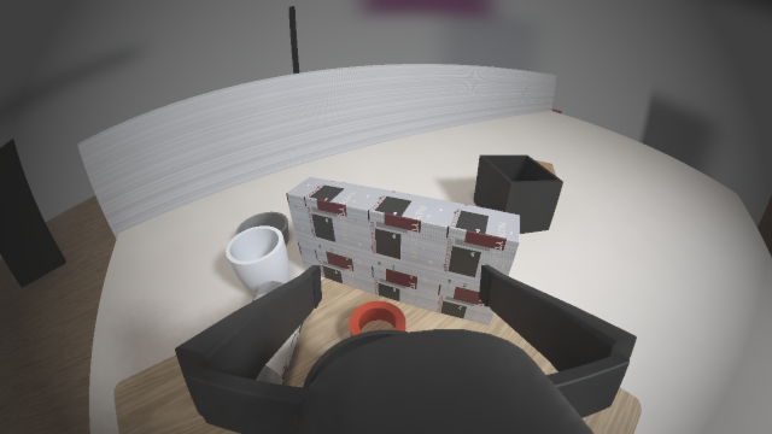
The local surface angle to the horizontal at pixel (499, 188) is 90°.
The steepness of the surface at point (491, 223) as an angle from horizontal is 0°.
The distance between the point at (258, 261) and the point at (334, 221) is 3 inches.
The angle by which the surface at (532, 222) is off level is 90°.
